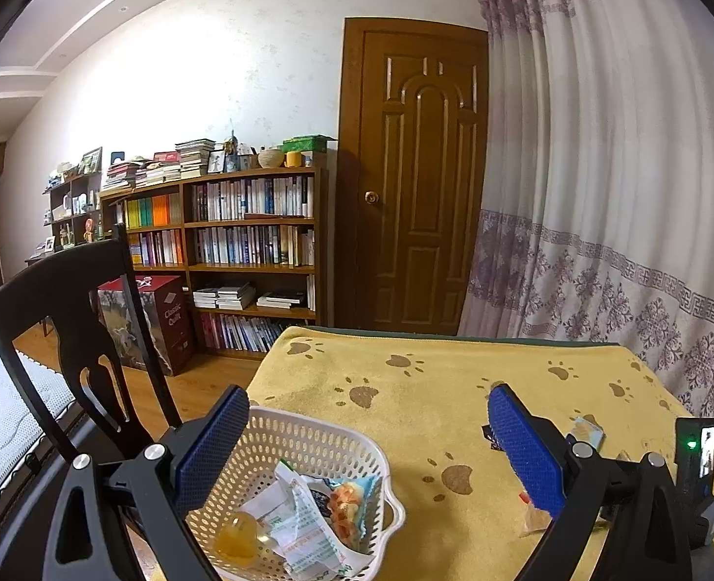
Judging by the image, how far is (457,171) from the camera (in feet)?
5.05

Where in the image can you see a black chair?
[76, 326]

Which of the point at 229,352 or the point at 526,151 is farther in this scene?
the point at 229,352

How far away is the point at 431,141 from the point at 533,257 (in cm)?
84.6

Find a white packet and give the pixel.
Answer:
(303, 531)

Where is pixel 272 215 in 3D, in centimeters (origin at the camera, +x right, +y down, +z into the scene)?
(-44.4, -39.8, 151.4)

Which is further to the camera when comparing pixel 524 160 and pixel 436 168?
pixel 436 168

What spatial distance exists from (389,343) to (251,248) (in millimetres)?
1280

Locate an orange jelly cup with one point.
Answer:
(234, 541)

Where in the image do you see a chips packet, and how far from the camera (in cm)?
(347, 501), 19.7 cm

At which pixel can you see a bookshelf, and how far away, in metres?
(232, 257), 1.618 metres

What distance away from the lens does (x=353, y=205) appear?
164.4 centimetres

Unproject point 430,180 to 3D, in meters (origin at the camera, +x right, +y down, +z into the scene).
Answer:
(0.408, -0.619, 1.570)

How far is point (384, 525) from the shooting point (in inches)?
7.32

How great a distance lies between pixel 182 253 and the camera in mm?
1597

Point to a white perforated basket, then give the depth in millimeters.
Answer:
(315, 439), 262 millimeters

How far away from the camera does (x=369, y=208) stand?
1.65 m

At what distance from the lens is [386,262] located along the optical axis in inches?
68.64

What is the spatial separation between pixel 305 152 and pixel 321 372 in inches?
49.46

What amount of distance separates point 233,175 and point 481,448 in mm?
1574

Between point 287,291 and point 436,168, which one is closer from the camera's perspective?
point 436,168

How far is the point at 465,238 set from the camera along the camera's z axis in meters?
1.66

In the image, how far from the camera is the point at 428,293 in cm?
178.6
